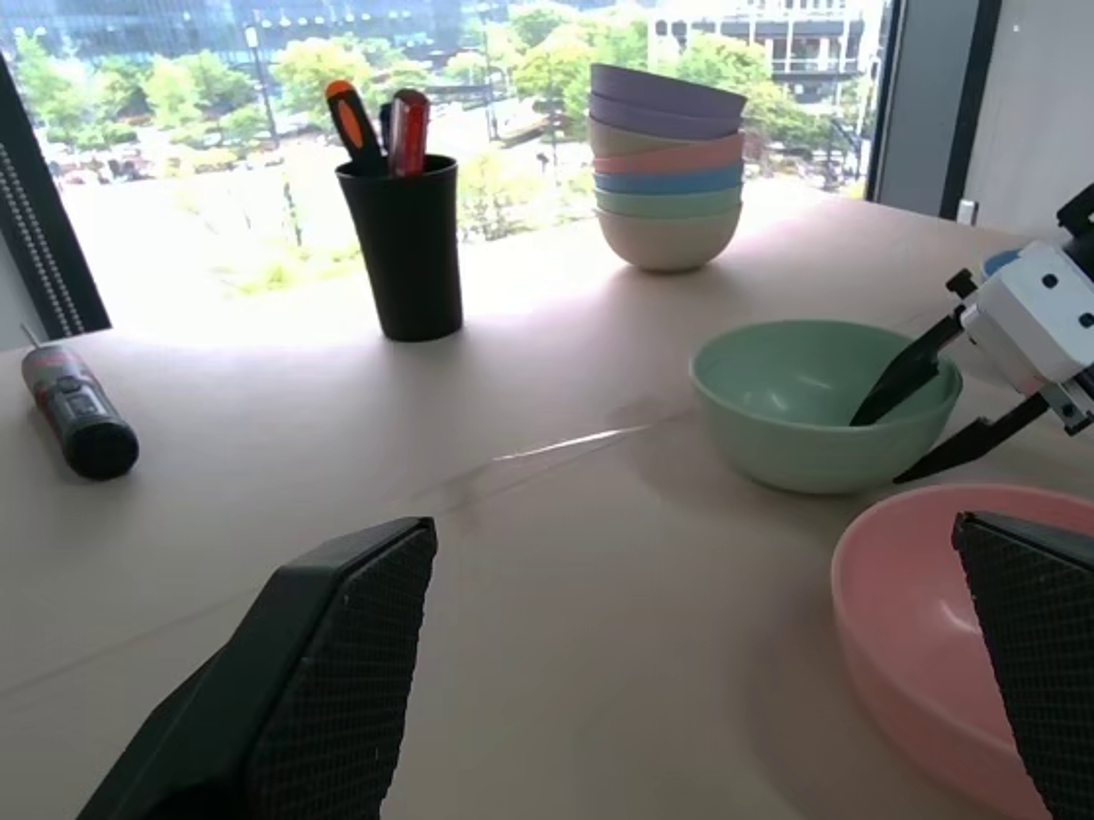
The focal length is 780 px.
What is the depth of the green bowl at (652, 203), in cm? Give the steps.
Actual span ≈ 11.4 cm
Endpoints: (597, 204), (738, 202)
Apparent span = √((738 − 597)² + (204 − 202)²) = 141 px
Depth = focal length × actual span / apparent span = 780 × 11.4 / 141 = 63.1 cm
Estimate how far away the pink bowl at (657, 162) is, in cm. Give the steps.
Actual span ≈ 11.4 cm
Endpoints: (602, 172), (743, 147)
Apparent span = √((743 − 602)² + (172 − 147)²) = 143 px
Depth = focal length × actual span / apparent span = 780 × 11.4 / 143 = 62.2 cm
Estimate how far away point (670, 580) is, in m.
0.328
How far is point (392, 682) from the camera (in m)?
0.085
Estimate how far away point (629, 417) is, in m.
0.449
